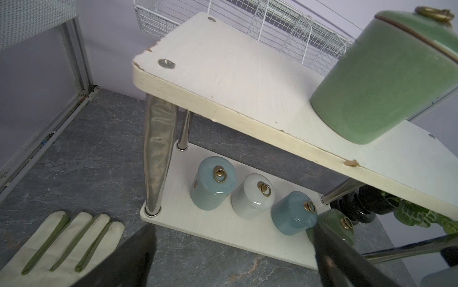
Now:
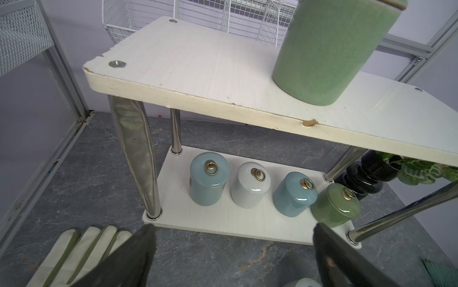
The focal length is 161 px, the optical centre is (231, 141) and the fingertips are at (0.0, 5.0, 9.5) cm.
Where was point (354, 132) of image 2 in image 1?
[390, 179]
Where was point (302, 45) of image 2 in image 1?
[353, 83]
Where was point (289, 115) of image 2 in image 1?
[333, 151]
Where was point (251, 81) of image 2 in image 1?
[293, 104]
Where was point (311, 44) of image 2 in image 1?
[367, 85]
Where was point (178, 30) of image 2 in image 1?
[218, 31]
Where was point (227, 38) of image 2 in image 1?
[266, 50]
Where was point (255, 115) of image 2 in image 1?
[300, 146]
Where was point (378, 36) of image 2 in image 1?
[437, 92]
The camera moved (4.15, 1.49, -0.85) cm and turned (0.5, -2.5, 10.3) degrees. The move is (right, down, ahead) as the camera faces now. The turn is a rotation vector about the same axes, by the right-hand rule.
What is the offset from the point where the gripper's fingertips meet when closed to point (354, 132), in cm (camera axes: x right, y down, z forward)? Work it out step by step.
In image 1: (390, 179)
Lens distortion: small
With the camera's turn undone = (390, 179) rotated by (-0.5, 2.5, -10.3) degrees = (409, 151)
Disparity in x = 409 - 354 = 55 px
Pixels from centre = 409 - 231 = 178 px
Depth = (focal length * move right - pixels from centre * move ahead) / disparity = (161 * 4.15 - 178 * (-0.85)) / 55 = (668.15 - (-151.3)) / 55 = 819.45 / 55 = 14.9 cm
Right of the camera = (x - centre x) * depth / focal length = (354 - 231) * 14.9 / 161 = 11.4 cm
Down from the camera = (y - centre y) * depth / focal length = (132 - 141) * 14.9 / 161 = -0.8 cm
From the fingertips = (right, down, depth) - fingertips = (11.4, -0.8, 14.9) - (0.0, 5.0, 9.5) = (11.4, -5.8, 5.4) cm
Between the fingers? no
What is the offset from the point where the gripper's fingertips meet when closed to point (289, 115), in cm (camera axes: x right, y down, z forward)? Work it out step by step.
In image 1: (333, 151)
Lens distortion: small
With the camera's turn undone = (333, 151) rotated by (-0.5, 2.5, -10.3) degrees = (343, 133)
Disparity in x = 343 - 289 = 54 px
Pixels from centre = 343 - 231 = 112 px
Depth = (focal length * move right - pixels from centre * move ahead) / disparity = (161 * 4.15 - 112 * (-0.85)) / 54 = (668.15 - (-95.2)) / 54 = 763.35 / 54 = 14.1 cm
Right of the camera = (x - centre x) * depth / focal length = (289 - 231) * 14.1 / 161 = 5.1 cm
Down from the camera = (y - centre y) * depth / focal length = (115 - 141) * 14.1 / 161 = -2.3 cm
From the fingertips = (right, down, depth) - fingertips = (5.1, -2.3, 14.1) - (0.0, 5.0, 9.5) = (5.1, -7.3, 4.6) cm
Between the fingers? no
